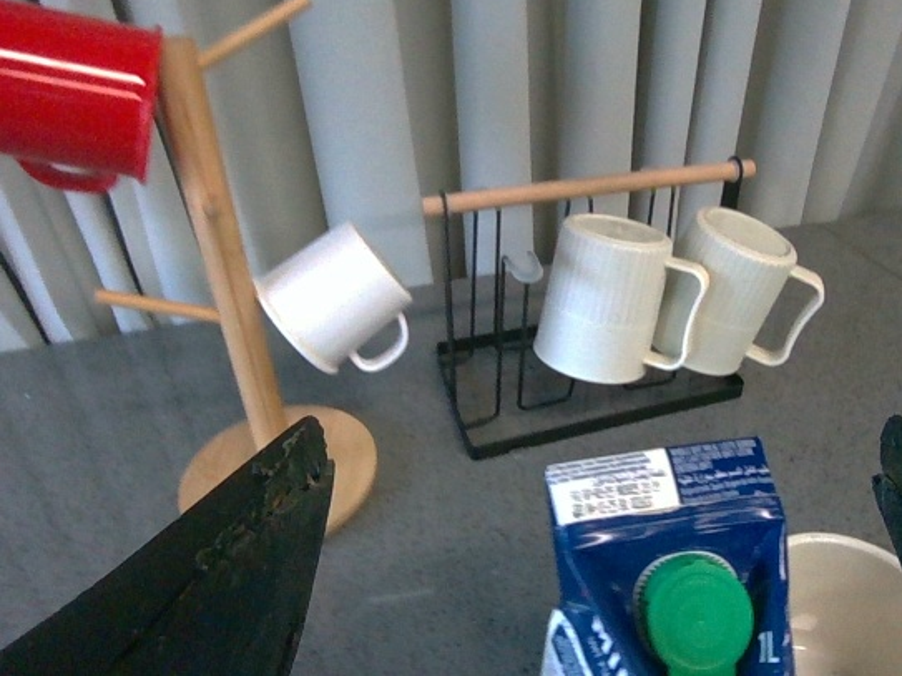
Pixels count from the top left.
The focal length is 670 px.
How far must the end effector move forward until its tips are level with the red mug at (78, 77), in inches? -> 8.0 in
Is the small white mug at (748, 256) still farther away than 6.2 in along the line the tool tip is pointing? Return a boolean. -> True
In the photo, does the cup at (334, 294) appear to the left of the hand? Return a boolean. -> True
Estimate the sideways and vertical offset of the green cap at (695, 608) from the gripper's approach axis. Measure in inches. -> 1.5 in right / 4.0 in down
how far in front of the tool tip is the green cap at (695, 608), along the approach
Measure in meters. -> 0.039 m
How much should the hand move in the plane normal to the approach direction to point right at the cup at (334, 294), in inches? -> 4.8 in left / 4.9 in down
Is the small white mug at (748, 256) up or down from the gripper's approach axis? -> Down
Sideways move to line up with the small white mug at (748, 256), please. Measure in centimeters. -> 13.1 cm right
